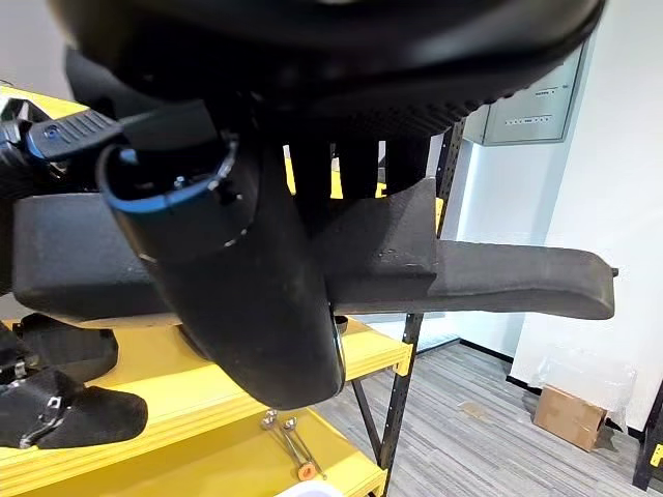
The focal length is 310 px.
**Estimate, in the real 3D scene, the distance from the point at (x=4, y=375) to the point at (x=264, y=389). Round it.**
11 cm

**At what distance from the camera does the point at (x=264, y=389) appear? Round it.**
8 cm

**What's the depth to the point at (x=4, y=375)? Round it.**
11 cm

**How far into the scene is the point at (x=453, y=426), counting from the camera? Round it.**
156 cm

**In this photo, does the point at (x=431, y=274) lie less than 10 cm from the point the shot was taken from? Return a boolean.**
true

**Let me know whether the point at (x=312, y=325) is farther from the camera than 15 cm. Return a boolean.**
false

